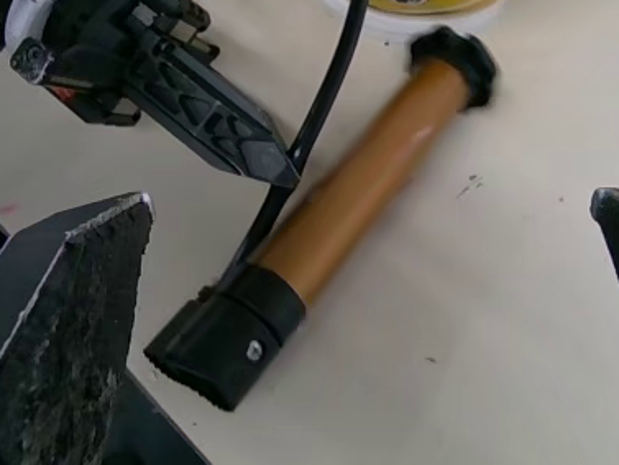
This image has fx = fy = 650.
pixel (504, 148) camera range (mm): 300
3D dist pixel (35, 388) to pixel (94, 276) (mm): 18
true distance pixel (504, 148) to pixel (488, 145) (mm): 8
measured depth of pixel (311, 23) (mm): 352
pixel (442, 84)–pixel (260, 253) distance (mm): 115
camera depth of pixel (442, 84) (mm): 278
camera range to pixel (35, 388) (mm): 66
